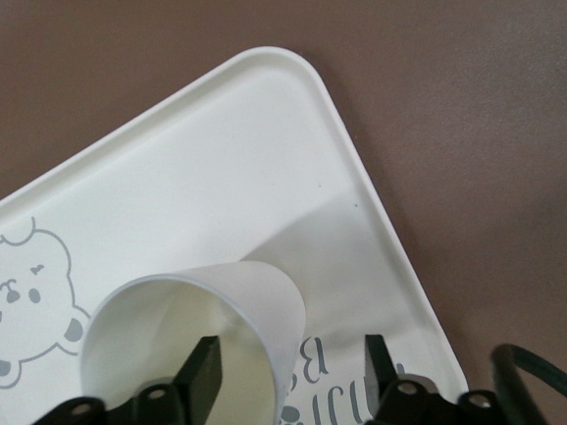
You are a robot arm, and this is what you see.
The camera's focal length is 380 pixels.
Moving forward 3.8 in along where it's aimed, does the hand stay short of the tray near (240, 169)?

No

What lateral and vertical jog brings the TCP onto the line toward the tray near (240, 169)? A rough figure will do.

Left by 1 in and up by 3 in

The white cup near (144, 329): left or right of the hand?

Left

